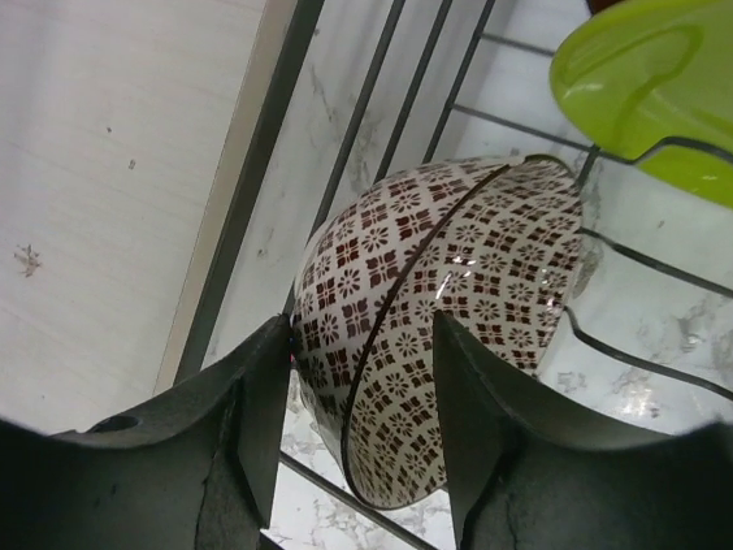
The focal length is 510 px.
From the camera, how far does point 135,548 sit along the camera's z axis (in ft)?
0.187

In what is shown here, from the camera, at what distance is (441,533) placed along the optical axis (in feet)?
0.819

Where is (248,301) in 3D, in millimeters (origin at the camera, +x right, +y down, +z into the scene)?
(-64, 14, 278)

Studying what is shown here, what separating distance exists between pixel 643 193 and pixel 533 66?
0.071m

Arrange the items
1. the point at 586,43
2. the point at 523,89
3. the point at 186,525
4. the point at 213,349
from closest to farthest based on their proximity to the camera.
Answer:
the point at 186,525 → the point at 586,43 → the point at 523,89 → the point at 213,349

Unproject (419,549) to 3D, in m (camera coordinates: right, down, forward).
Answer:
(0.026, 0.136, 0.254)

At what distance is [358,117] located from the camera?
24.9 centimetres

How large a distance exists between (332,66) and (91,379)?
18.8 cm

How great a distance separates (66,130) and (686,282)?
0.278 metres

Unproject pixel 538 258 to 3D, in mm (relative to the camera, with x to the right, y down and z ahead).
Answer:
(62, -6, 183)

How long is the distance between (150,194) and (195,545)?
0.577 feet

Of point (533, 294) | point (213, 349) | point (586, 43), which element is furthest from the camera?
point (213, 349)

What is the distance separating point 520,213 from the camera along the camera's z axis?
0.168 metres

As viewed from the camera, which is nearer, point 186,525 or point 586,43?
point 186,525

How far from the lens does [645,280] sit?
0.691 feet

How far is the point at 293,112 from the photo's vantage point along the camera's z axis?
10.26 inches

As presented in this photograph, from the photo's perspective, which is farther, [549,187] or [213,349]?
[213,349]

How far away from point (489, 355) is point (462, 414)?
0.046 feet

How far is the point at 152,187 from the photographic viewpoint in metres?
0.215

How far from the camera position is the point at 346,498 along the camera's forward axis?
267mm

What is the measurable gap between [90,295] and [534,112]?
21.5 cm

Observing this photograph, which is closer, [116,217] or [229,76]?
[229,76]

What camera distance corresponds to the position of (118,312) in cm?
22.6
